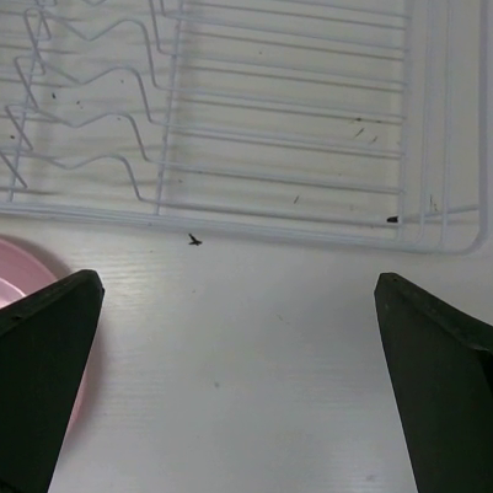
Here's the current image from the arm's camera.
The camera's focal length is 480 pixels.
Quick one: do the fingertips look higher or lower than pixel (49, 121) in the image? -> Lower
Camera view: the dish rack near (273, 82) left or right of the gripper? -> Right
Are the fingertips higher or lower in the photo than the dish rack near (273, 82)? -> Lower
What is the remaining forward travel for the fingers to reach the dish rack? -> About 10.7 inches
